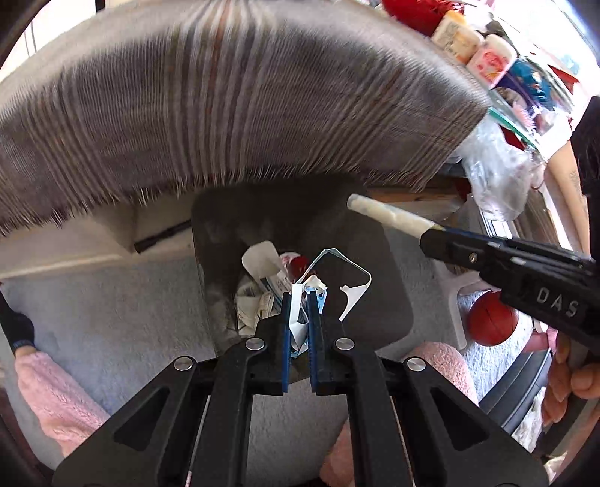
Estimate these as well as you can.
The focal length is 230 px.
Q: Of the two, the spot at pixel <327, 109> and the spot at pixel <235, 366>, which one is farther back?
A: spot at pixel <327, 109>
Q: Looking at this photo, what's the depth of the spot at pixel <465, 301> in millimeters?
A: 514
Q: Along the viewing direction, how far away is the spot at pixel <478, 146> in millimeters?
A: 283
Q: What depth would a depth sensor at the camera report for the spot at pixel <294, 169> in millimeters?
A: 219
